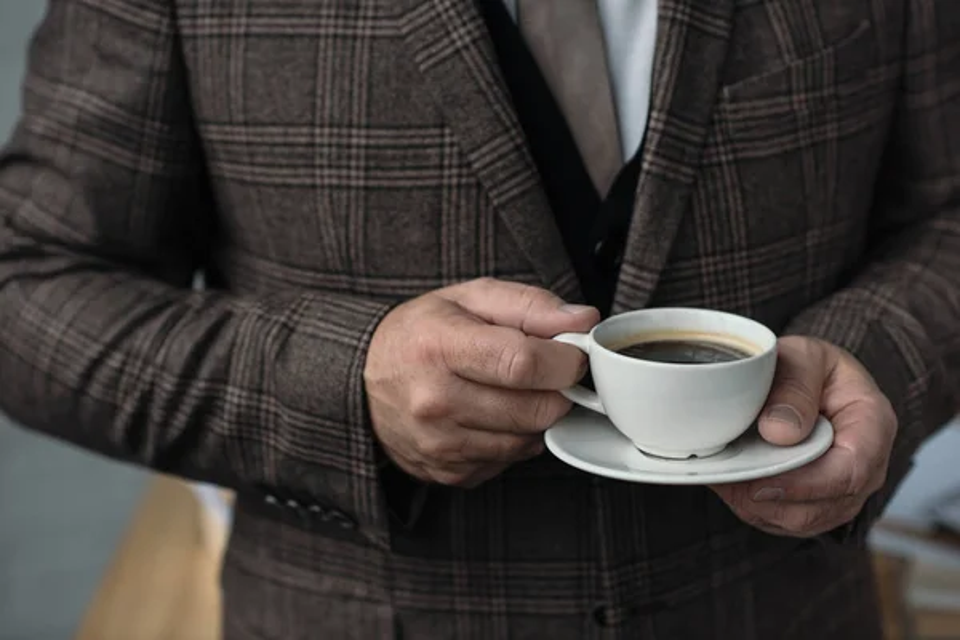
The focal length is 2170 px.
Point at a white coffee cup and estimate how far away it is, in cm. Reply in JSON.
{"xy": [677, 386], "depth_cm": 114.4}
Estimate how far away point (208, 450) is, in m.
1.367
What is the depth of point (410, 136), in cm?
132.9
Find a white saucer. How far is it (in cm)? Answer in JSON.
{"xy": [636, 464], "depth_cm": 116.4}
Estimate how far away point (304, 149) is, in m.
1.352
